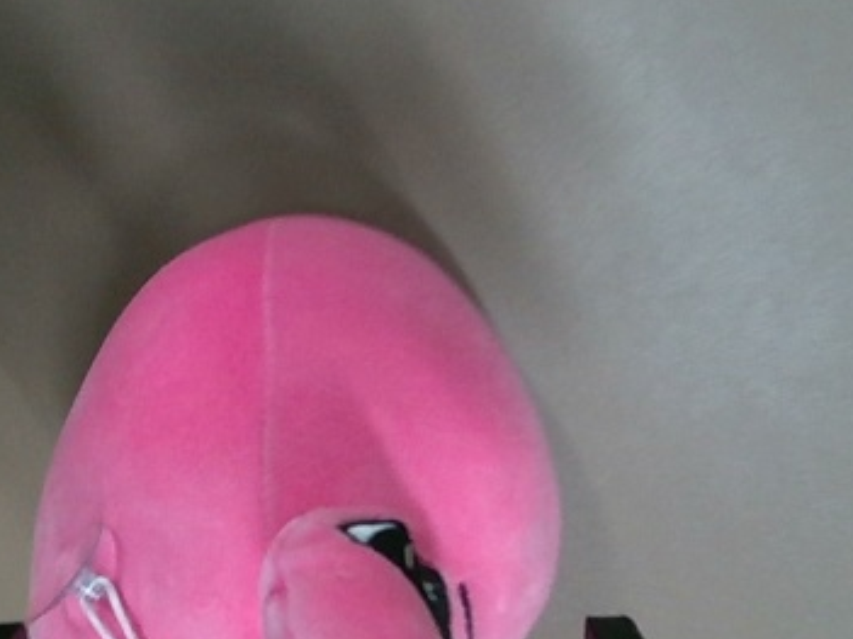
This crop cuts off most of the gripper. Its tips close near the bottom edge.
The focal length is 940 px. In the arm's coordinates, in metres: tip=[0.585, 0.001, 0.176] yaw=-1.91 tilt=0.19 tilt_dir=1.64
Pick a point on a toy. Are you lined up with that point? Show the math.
Toy: pixel (297, 530)
Spot straight below the gripper: (308, 635)
Offset right in the picture ≈ -0.003 m
Offset up in the picture ≈ 0.016 m
Picture right, in the arm's axes = (cos(yaw), sin(yaw)) = (cos(-1.91), sin(-1.91)) = (-0.333, -0.943)
Picture up, in the arm's axes = (-sin(yaw), cos(yaw)) = (0.943, -0.333)
Move = offset right · picture right + offset up · picture up = -0.003 · (-0.333, -0.943) + 0.016 · (0.943, -0.333) = (0.016, -0.002) m
Goal = tip + move = (0.585, 0.001) + (0.016, -0.002) = (0.601, -0.001) m
Length of the move = √(0.016² + (-0.002)²) = 0.016 m
Lined up (within 0.02 m)? 0.016 < 0.02, so yes
